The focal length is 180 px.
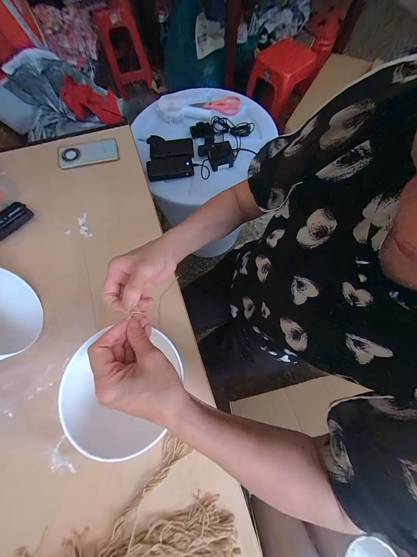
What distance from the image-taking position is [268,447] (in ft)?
0.691

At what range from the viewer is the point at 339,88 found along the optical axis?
3.614ft

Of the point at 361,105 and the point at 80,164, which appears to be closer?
the point at 361,105

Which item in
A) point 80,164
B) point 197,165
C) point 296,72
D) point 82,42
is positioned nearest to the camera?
point 80,164

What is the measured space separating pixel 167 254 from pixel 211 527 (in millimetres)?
453

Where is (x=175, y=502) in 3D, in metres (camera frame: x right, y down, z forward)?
(-0.056, 0.388, 0.311)

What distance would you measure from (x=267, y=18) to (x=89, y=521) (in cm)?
257.7

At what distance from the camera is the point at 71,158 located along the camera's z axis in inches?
19.94

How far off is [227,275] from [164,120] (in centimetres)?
67.3

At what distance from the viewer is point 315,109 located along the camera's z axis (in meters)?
1.134

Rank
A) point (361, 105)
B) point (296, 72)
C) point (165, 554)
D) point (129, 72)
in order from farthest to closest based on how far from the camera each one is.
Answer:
point (129, 72), point (296, 72), point (165, 554), point (361, 105)

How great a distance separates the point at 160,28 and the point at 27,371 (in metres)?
2.099

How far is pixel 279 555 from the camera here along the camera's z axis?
19.99 inches

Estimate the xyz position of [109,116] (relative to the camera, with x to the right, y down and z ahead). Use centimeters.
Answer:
(-52.5, -85.5, 94.8)

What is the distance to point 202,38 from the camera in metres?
1.348

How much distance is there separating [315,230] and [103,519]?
1.880 ft

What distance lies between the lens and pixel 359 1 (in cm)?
127.0

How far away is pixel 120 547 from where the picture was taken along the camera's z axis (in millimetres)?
287

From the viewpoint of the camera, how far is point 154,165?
626mm

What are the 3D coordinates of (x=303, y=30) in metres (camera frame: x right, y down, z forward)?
(0.775, -2.011, 1.457)

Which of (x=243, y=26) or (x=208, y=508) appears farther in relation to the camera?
(x=243, y=26)

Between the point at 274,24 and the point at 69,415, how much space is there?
2476 millimetres

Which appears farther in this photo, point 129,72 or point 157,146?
point 129,72
